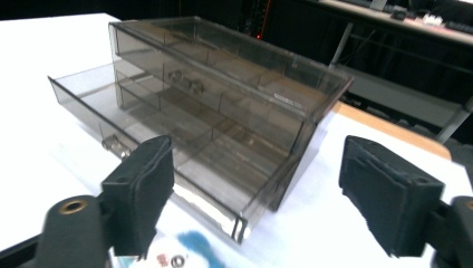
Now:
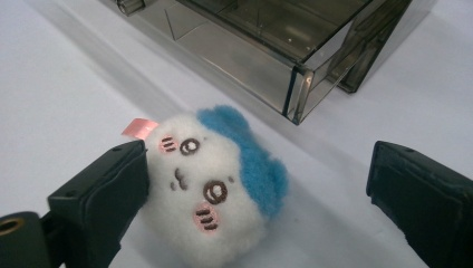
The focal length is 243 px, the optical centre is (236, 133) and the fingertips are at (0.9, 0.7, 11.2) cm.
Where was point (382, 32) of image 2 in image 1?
[286, 179]
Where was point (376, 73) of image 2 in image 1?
[289, 195]
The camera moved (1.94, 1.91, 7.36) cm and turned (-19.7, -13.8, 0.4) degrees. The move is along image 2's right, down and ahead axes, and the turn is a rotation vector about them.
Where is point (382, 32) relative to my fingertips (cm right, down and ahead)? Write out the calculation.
Match in image 1: (286, 179)
Lens distortion: small
With the camera's turn undone = (286, 179) rotated by (19.7, 13.8, -0.4) degrees = (352, 94)
Shift in y = 94 - 32 = 62 px
Pixels from centre = 94 - 133 = -39 px
Depth = (focal length * move down - pixels from centre * move ahead) / shift = (243 * 1.91 - (-39) * 7.36) / 62 = (464.13 - (-287.04)) / 62 = 751.17 / 62 = 12.1 cm
Right of the camera = (x - centre x) * depth / focal length = (382 - 236) * 12.1 / 243 = 7.3 cm
Down from the camera = (y - centre y) * depth / focal length = (32 - 133) * 12.1 / 243 = -5.0 cm
From the fingertips = (right, down, depth) - fingertips = (7.3, -5.0, 12.1) - (0.9, 0.7, 11.2) = (6.4, -5.7, 0.9) cm
Between the fingers? no
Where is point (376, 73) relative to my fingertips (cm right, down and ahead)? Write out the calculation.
Match in image 1: (289, 195)
Lens distortion: small
With the camera's turn undone = (289, 195) rotated by (19.7, 13.8, -0.4) degrees = (353, 111)
Shift in y = 111 - 73 = 38 px
Pixels from centre = 111 - 133 = -22 px
Depth = (focal length * move down - pixels from centre * move ahead) / shift = (243 * 1.91 - (-22) * 7.36) / 38 = (464.13 - (-161.92)) / 38 = 626.05 / 38 = 16.5 cm
Right of the camera ≈ 9.6 cm
Down from the camera ≈ -4.2 cm
From the fingertips = (right, down, depth) - fingertips = (9.6, -4.2, 16.5) - (0.9, 0.7, 11.2) = (8.7, -4.9, 5.3) cm
Between the fingers? no
